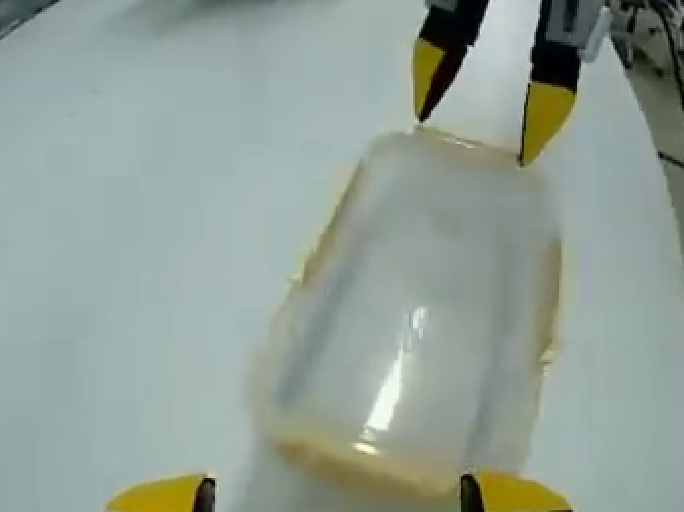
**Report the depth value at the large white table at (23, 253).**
Roughly 27.9 centimeters.

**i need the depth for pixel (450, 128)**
Depth: 35.5 centimeters.

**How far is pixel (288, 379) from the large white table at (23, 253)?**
I get 24.8 centimeters.

